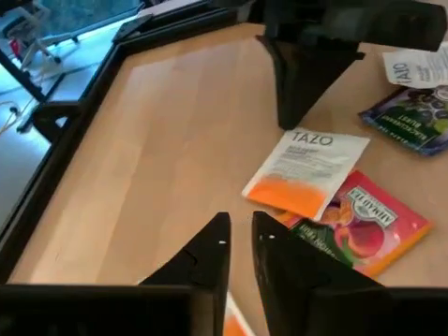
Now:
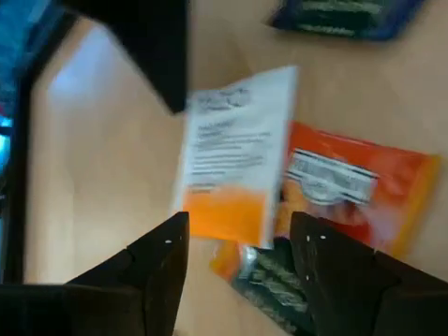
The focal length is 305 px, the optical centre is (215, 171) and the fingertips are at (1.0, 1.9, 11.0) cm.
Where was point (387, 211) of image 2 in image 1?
[395, 237]
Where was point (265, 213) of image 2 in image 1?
[322, 206]
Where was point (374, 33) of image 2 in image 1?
[418, 148]
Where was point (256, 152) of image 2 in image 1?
[327, 171]
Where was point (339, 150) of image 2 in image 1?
[381, 196]
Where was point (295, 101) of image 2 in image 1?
[361, 161]
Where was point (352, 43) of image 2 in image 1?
[404, 147]
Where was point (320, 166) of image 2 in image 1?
[367, 199]
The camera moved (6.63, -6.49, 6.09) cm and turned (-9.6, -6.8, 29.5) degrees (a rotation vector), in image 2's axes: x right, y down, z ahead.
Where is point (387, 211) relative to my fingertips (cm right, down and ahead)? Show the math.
Same point in image 1: (395, 237)
Lens distortion: small
With the camera's turn undone = (395, 237) rotated by (9.6, 6.8, -29.5) degrees = (444, 76)
Shift in y = 76 - 211 = -135 px
Pixels from centre = 76 - 171 = -95 px
Depth = (focal length * move down - pixels from centre * move ahead) / shift = (305 * (-6.49) - (-95) * 6.09) / (-135) = (-1979.45 - (-578.55)) / (-135) = -1400.9 / (-135) = 10.4 cm
Right of the camera = (x - centre x) * depth / focal length = (387 - 215) * 10.4 / 305 = 5.9 cm
Down from the camera = (y - centre y) * depth / focal length = (211 - 171) * 10.4 / 305 = 1.4 cm
Offset = (right, down, depth) - fingertips = (5.9, 1.4, 10.4) - (1.0, 1.9, 11.0) = (4.9, -0.5, -0.6) cm
Between the fingers? maybe
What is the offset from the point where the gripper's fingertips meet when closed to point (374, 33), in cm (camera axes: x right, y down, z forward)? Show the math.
Same point in image 1: (418, 148)
Lens distortion: small
With the camera's turn undone = (418, 148) rotated by (9.6, 6.8, -29.5) degrees = (429, -30)
Shift in y = -30 - 33 = -63 px
Pixels from centre = -30 - 171 = -201 px
Depth = (focal length * move down - pixels from centre * move ahead) / shift = (305 * (-6.49) - (-201) * 6.09) / (-63) = (-1979.45 - (-1224.09)) / (-63) = -755.36 / (-63) = 12.0 cm
Right of the camera ≈ 6.3 cm
Down from the camera ≈ -5.6 cm
Offset = (right, down, depth) - fingertips = (6.3, -5.6, 12.0) - (1.0, 1.9, 11.0) = (5.3, -7.5, 1.0) cm
Between the fingers? no
